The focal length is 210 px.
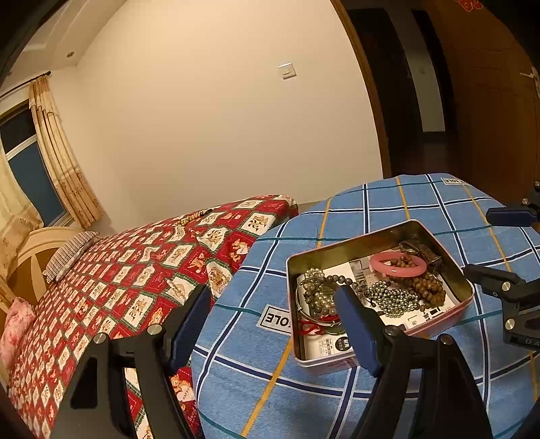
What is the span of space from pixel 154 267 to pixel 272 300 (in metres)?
0.34

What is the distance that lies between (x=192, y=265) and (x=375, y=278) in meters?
0.35

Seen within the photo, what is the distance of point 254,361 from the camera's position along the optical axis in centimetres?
19.9

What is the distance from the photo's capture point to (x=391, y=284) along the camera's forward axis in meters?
0.22

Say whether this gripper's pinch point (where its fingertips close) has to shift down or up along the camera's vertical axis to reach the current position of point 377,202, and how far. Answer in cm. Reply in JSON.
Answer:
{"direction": "up", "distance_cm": 9.3}

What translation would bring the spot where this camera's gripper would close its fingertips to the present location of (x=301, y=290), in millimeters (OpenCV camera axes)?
(40, 43, 138)

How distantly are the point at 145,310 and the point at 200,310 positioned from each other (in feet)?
1.12

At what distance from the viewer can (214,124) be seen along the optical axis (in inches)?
51.04

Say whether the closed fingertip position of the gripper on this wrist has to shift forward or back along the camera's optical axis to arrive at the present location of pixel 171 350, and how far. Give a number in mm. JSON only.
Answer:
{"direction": "back", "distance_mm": 67}

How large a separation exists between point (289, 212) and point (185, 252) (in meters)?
0.31

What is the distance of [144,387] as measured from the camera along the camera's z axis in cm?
4.2

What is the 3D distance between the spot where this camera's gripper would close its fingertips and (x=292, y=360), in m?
0.13

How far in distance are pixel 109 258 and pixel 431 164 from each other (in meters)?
3.24

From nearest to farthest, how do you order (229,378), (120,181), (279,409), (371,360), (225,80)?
(371,360)
(279,409)
(229,378)
(225,80)
(120,181)

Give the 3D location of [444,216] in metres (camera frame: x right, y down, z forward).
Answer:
(0.301, -0.027, 0.269)

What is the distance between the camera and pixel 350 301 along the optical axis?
0.313 ft

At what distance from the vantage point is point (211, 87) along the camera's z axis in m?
1.13

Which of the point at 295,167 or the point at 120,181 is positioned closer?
the point at 295,167

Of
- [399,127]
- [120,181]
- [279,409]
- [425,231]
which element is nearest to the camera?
[279,409]

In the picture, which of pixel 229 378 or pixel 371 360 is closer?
pixel 371 360

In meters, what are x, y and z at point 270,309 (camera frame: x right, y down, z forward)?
(-0.002, 0.101, 0.262)

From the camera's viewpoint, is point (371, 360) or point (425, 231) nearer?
point (371, 360)

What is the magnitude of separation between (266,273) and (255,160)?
1.23 meters

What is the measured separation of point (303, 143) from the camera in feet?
4.12

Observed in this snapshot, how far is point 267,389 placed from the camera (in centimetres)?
16.9

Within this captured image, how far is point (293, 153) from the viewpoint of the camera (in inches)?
51.81

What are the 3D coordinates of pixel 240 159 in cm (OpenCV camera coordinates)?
(-22.8, -52.3, 142.3)
